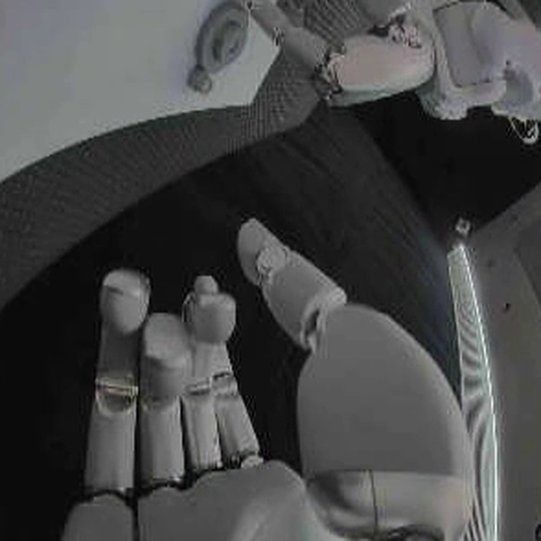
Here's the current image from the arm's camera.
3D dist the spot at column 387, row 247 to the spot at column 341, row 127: 1.1 m.
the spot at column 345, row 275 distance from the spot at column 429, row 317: 0.9 m.
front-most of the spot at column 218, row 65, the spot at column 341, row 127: The spot at column 218, row 65.
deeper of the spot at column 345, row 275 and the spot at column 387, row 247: The spot at column 387, row 247.
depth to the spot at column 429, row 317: 1.6 m.
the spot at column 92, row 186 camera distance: 0.2 m.
